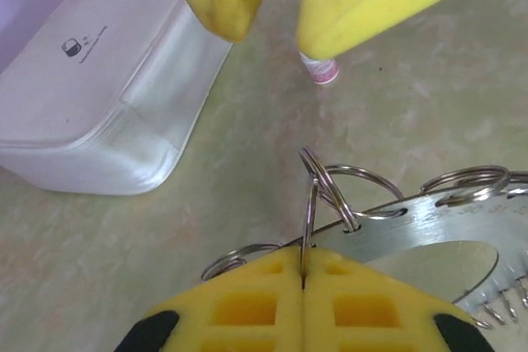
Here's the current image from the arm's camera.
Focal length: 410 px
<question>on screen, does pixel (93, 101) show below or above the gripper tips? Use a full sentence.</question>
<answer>Pixel (93, 101) appears above the gripper tips in the image.</answer>
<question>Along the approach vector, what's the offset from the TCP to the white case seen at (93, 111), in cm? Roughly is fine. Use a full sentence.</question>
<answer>Only counting the approach direction, the white case seen at (93, 111) is forward of the fingertip plane by 23 centimeters.</answer>
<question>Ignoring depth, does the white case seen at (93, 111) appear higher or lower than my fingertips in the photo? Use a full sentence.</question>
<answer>In the photo, the white case seen at (93, 111) appears higher than the fingertips.</answer>
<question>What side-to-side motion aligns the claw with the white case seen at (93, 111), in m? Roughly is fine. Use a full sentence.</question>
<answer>Lining my fingers up with the white case seen at (93, 111) takes a sideways move of 0.18 meters to the left.</answer>
